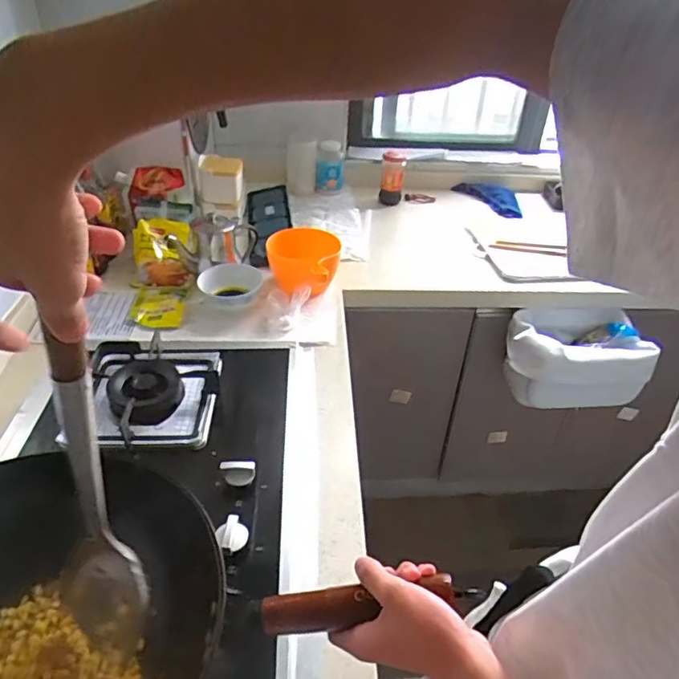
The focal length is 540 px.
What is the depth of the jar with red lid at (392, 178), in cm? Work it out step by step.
Edges: (395, 150), (389, 206)
Real span ≈ 16.0 cm
Span in the image = √((395 - 389)² + (206 - 150)²) = 56 px
Distance = focal length × real span / span in the image = 540 × 16.0 / 56 = 154.3 cm
